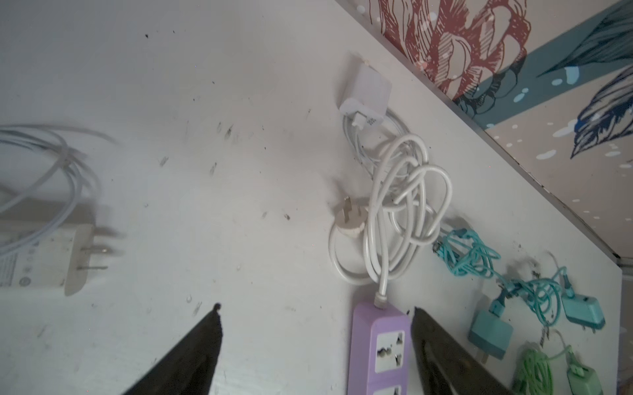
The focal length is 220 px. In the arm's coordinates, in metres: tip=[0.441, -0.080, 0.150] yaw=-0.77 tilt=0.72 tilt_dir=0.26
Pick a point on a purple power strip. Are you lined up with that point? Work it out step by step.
Purple power strip: pixel (376, 377)
Going straight down, the gripper lands at: (258, 266)
Error right in the image ≈ 0.106 m
Error up in the image ≈ -0.098 m
Image right, in the arm's axes = (cos(yaw), sin(yaw)) = (cos(-0.77), sin(-0.77)) = (0.718, -0.696)
Image up, in the arm's axes = (-sin(yaw), cos(yaw)) = (0.696, 0.718)
Move = error right × image right + error up × image up = 0.106 × (0.718, -0.696) + (-0.098) × (0.696, 0.718) = (0.008, -0.144) m
Target = tip + move = (0.441, -0.080) + (0.008, -0.144) = (0.449, -0.224) m
Length of the move = √(0.008² + (-0.144)²) = 0.144 m
Lined up (within 0.02 m)? 0.144 ≥ 0.02, so no
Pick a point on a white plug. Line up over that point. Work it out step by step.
White plug: pixel (350, 220)
Going straight down, the gripper lands at: (258, 266)
Error right in the image ≈ 0.091 m
Error up in the image ≈ 0.042 m
Image right, in the arm's axes = (cos(yaw), sin(yaw)) = (cos(-0.77), sin(-0.77)) = (0.718, -0.696)
Image up, in the arm's axes = (-sin(yaw), cos(yaw)) = (0.696, 0.718)
Move = error right × image right + error up × image up = 0.091 × (0.718, -0.696) + 0.042 × (0.696, 0.718) = (0.095, -0.033) m
Target = tip + move = (0.441, -0.080) + (0.095, -0.033) = (0.536, -0.113) m
Length of the move = √(0.095² + (-0.033)²) = 0.101 m
Already lined up (within 0.02 m)? 0.101 ≥ 0.02, so no
